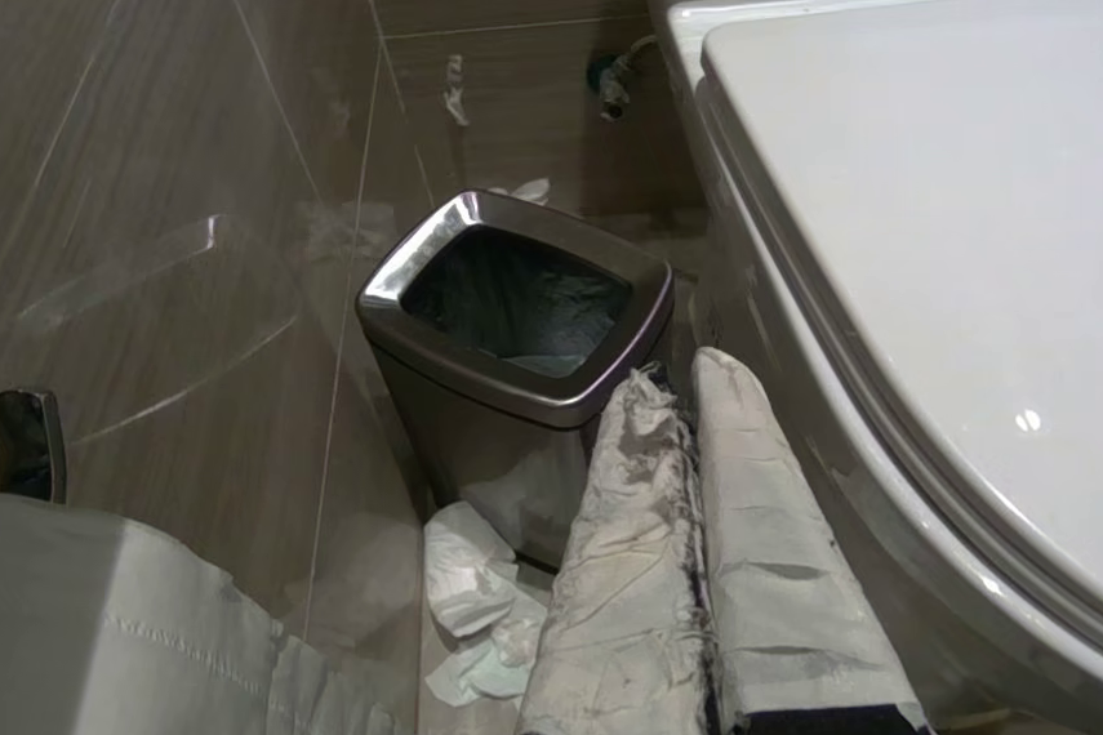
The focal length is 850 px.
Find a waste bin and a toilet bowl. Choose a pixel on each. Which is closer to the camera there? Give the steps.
Waste bin: at (516, 304), depth ≈ 75.5 cm
Toilet bowl: at (1061, 166), depth ≈ 46.1 cm
Depths: 46.1 < 75.5
Closer: toilet bowl
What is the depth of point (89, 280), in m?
0.334
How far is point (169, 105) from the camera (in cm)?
40.5
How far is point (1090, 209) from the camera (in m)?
0.443
